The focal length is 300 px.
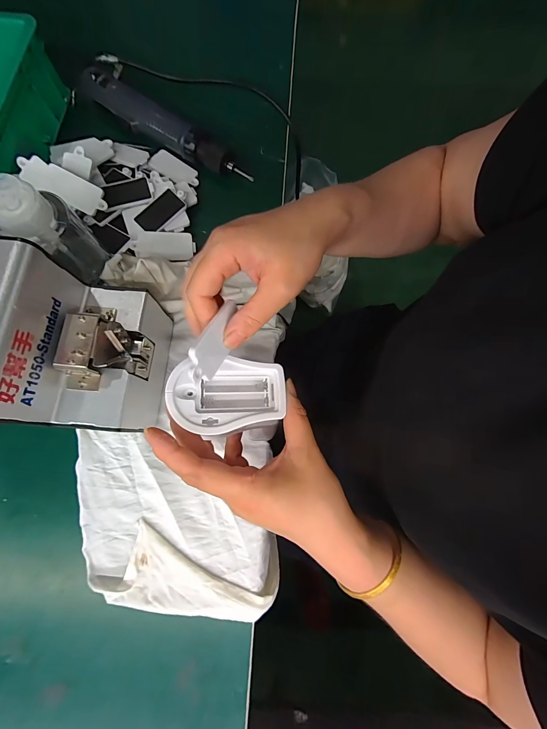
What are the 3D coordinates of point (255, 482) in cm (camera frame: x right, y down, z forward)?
(-1.2, 7.9, 20.3)

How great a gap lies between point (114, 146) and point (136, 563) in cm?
48.3

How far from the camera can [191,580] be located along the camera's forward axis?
28.5 centimetres

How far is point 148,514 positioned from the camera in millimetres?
302

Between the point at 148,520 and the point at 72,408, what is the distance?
0.133 m

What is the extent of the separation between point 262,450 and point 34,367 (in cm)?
21.0

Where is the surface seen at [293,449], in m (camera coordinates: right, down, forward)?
(0.015, 0.063, 0.224)

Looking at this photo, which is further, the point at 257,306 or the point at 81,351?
the point at 81,351

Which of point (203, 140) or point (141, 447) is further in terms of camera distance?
point (203, 140)

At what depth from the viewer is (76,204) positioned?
1.082 feet

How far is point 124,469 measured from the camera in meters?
0.311

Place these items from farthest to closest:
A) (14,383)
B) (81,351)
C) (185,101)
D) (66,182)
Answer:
(185,101) → (66,182) → (81,351) → (14,383)

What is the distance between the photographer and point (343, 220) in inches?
8.95

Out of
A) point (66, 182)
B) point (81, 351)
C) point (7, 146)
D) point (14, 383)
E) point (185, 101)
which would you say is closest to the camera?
point (14, 383)

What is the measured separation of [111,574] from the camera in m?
0.290

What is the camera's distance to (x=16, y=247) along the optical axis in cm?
21.0

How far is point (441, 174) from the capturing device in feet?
0.924

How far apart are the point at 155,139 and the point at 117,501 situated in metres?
0.435

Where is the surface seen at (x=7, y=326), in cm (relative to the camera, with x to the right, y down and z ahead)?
(-17.7, -2.6, 20.1)

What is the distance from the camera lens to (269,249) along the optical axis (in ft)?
0.655

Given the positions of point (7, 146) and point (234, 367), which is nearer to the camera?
point (234, 367)

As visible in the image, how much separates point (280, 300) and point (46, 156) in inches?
16.59

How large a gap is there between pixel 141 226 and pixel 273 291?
0.775ft
